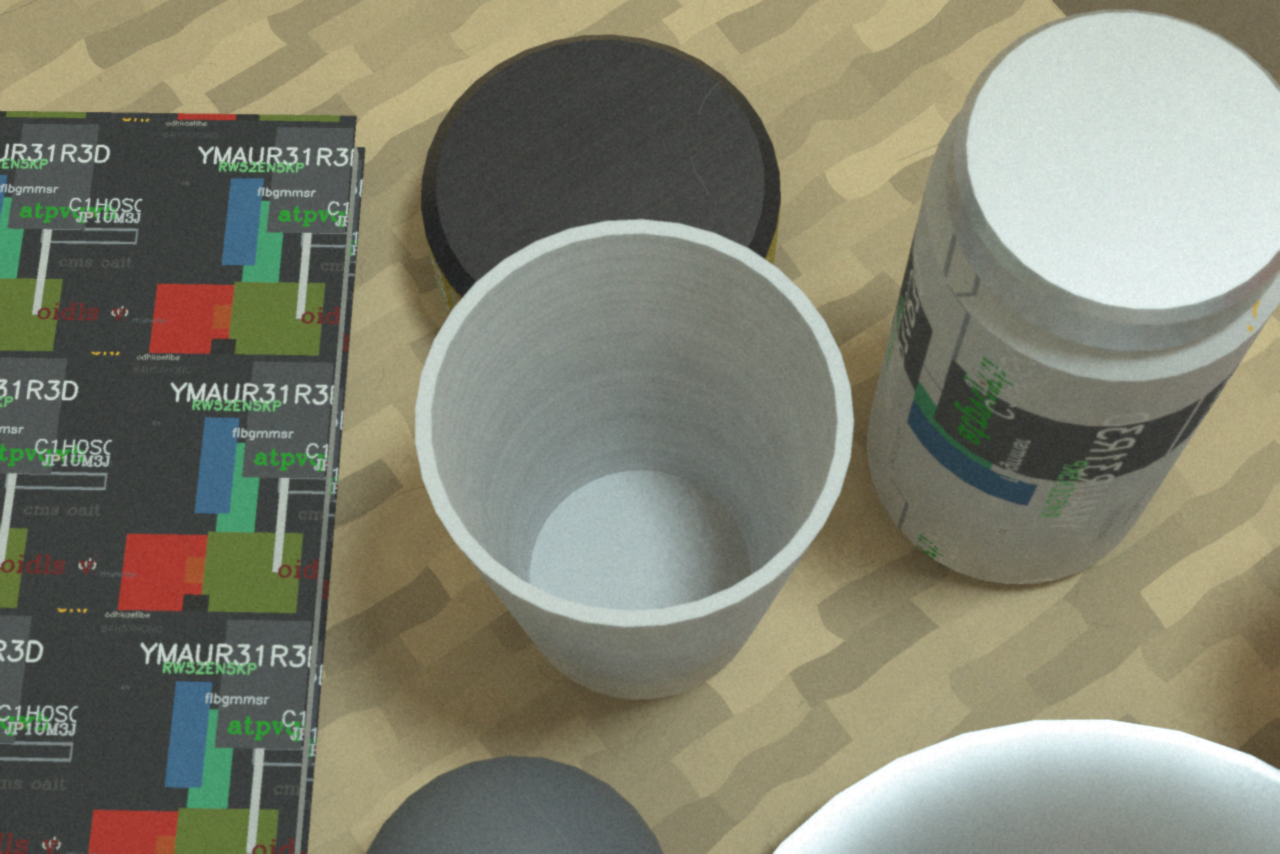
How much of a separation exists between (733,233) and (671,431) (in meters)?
0.05

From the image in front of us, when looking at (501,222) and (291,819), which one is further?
(501,222)

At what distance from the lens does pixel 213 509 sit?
47.0 cm

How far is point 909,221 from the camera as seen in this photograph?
514 millimetres

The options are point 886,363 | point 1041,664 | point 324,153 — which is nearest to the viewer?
point 886,363

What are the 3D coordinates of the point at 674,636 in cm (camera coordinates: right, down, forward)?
(0.6, 3.9, 38.5)

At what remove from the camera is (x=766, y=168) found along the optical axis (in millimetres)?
481

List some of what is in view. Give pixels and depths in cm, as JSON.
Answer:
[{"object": "cup", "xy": [635, 446], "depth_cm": 47.5}]

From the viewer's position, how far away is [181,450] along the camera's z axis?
475mm

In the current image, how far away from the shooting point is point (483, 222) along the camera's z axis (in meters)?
0.48

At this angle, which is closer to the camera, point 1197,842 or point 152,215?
point 1197,842

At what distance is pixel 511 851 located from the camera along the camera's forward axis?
391 mm

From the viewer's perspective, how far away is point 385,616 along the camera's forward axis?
477mm

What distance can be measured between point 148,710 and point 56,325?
0.10 metres

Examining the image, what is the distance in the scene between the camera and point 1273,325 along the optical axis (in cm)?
50.2

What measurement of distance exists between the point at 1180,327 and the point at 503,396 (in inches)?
5.65

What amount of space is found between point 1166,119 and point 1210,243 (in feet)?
0.08

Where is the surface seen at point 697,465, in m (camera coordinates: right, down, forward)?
(0.013, 0.009, 0.476)
